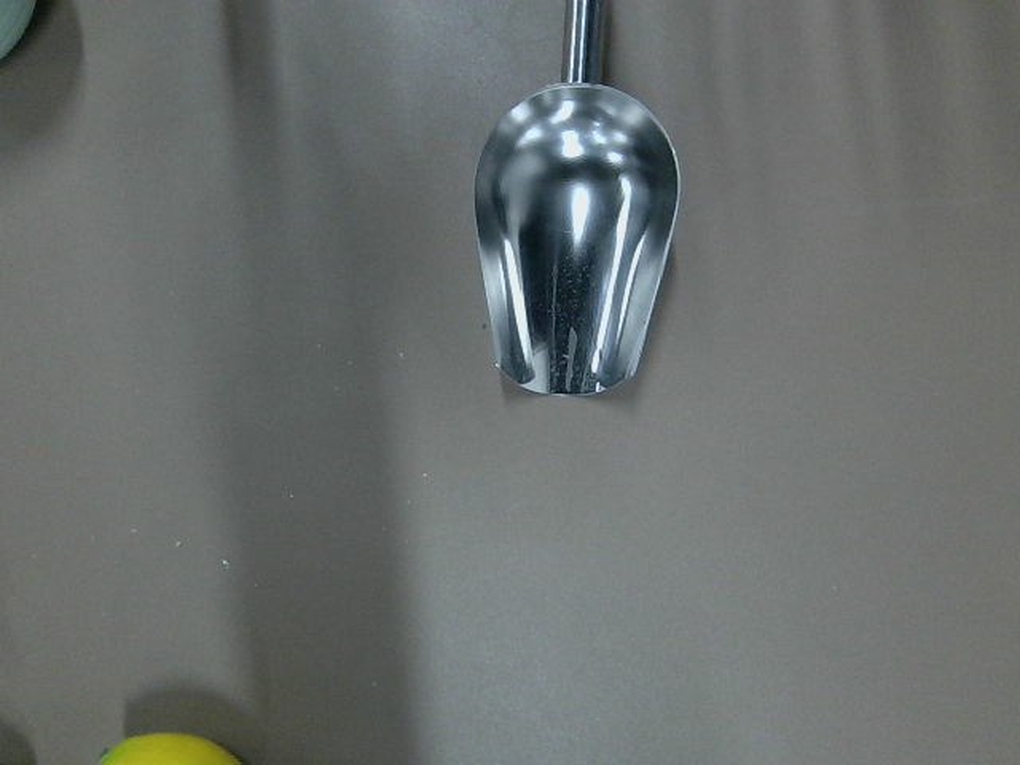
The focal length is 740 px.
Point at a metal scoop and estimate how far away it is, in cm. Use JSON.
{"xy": [579, 176], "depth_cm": 34.3}
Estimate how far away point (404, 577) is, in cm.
38.0
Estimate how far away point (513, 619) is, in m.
0.379
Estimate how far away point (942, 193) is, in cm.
37.4
